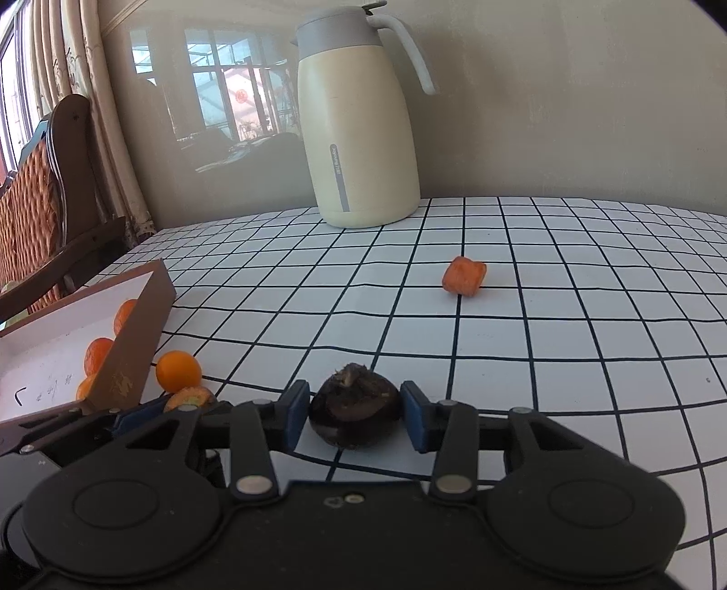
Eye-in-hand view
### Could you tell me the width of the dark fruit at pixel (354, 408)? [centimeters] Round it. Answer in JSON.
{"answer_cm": 3}

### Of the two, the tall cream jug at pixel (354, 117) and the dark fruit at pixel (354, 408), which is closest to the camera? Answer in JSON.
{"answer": "dark fruit"}

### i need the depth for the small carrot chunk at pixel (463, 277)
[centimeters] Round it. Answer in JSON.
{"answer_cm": 23}

